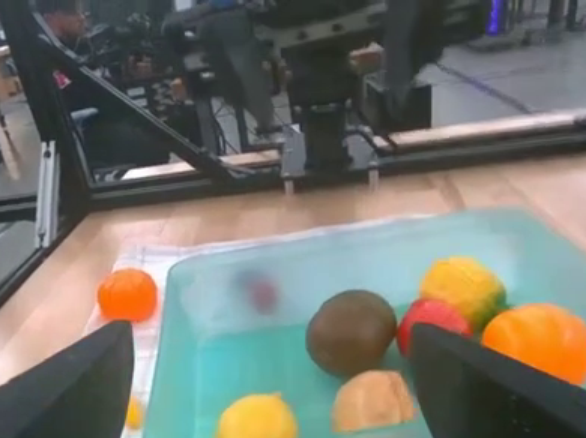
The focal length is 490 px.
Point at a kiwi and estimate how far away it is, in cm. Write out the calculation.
Pixel: (350, 330)
Edge pixels: (331, 374), (369, 292)
Size in pixels = √((369 - 331)² + (374 - 292)²) = 90 px
Actual size ≈ 5.9 cm
Distance from the camera = focal length × actual size / size in pixels = 490 × 5.9 / 90 = 32.1 cm
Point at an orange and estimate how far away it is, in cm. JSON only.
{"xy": [535, 332], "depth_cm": 25.7}
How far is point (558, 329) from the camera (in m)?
0.255
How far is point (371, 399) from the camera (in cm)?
25.1
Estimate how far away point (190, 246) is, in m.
0.550
